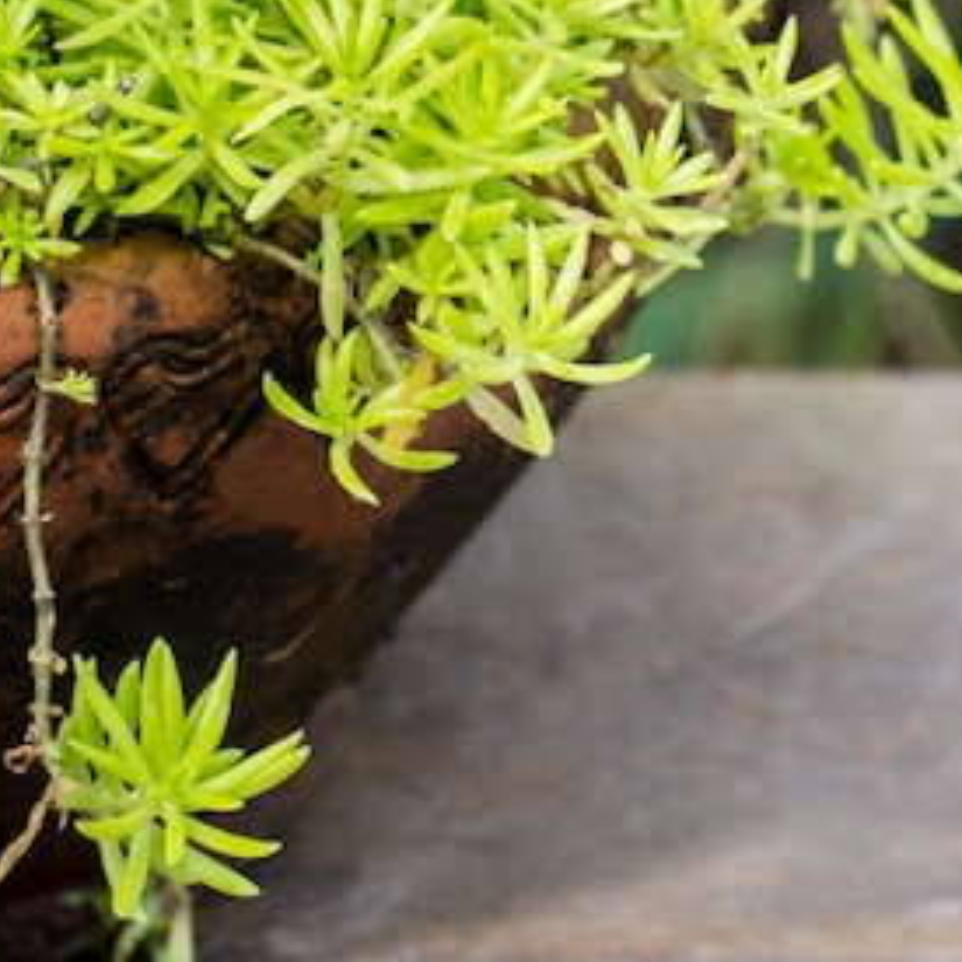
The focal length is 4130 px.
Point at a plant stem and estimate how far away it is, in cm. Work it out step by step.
Pixel: (43, 582)
Opposite edges: (1, 876), (43, 267)
Size in pixels = √((43 - 1)² + (876 - 267)²) = 610 px
Real size ≈ 7.5 cm
Distance from the camera = focal length · real size / size in pixels = 4130 · 7.5 / 610 = 50.8 cm
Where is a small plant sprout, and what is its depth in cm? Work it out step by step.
Pixel: (162, 778)
Opposite edges: (127, 666), (176, 946)
Size in pixels = √((176 - 127)² + (946 - 666)²) = 284 px
Real size ≈ 3.5 cm
Distance from the camera = focal length · real size / size in pixels = 4130 · 3.5 / 284 = 50.9 cm
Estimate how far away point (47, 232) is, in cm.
51.5
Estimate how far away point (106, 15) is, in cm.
52.5
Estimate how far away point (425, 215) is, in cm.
52.4
